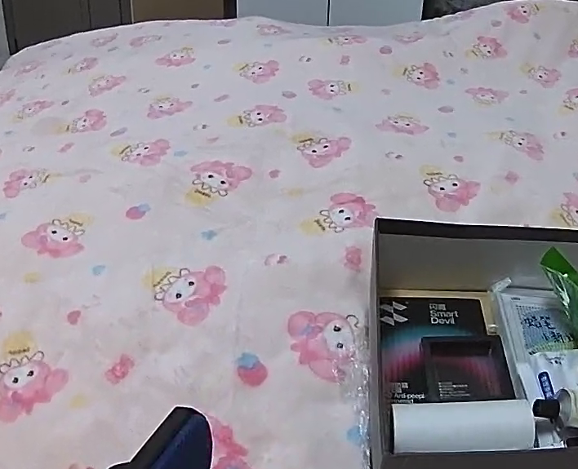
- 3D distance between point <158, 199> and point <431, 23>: 890 millimetres
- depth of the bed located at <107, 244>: 595 millimetres
